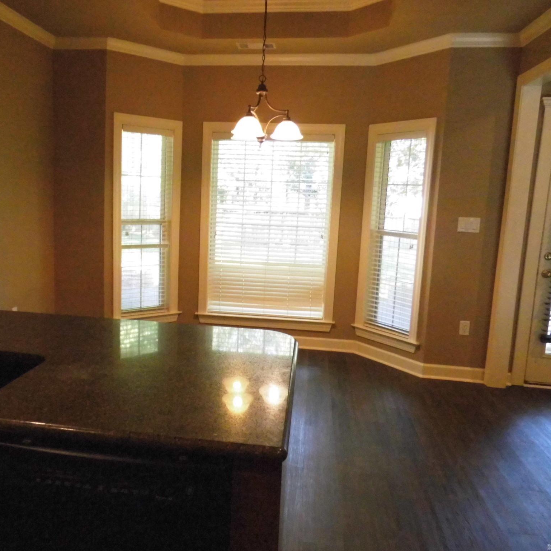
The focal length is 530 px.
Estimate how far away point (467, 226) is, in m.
4.196
